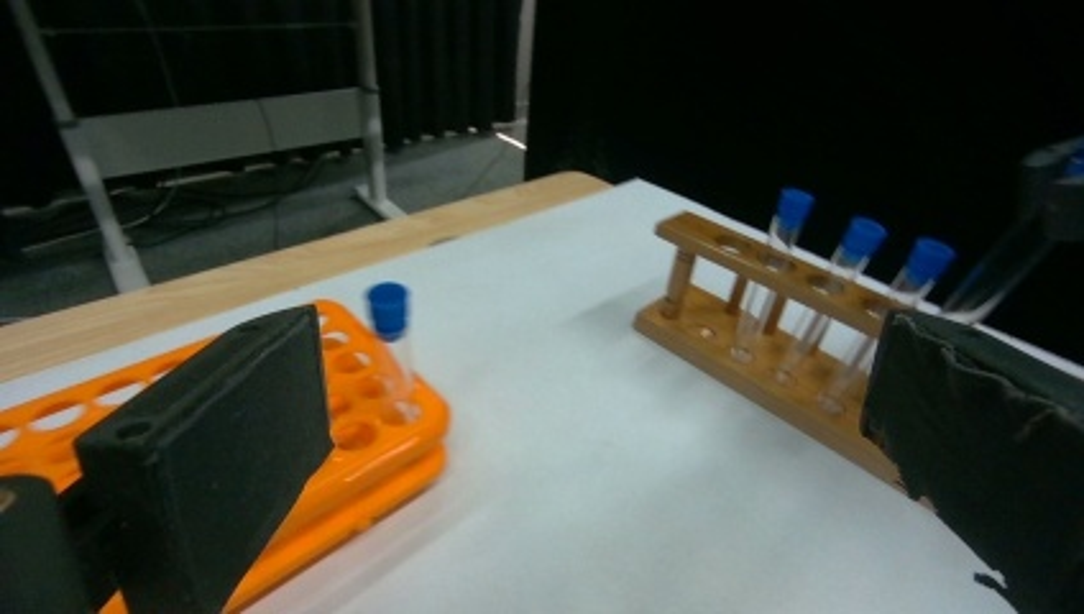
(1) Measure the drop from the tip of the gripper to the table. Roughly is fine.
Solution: 0.17 m
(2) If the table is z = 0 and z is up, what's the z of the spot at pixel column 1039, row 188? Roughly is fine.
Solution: 0.17 m
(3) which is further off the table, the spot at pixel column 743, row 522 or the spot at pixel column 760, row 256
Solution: the spot at pixel column 760, row 256
